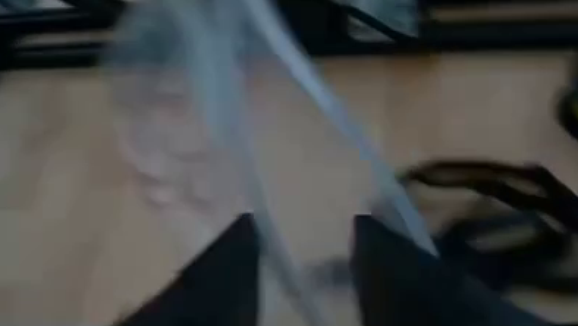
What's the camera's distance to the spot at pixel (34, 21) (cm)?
51.6 cm
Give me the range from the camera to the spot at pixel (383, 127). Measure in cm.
38.5 cm
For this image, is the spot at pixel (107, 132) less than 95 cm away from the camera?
Yes
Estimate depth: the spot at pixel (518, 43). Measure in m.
0.394 m
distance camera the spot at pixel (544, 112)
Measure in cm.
36.5 cm
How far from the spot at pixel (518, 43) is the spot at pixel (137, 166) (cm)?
33.4 cm
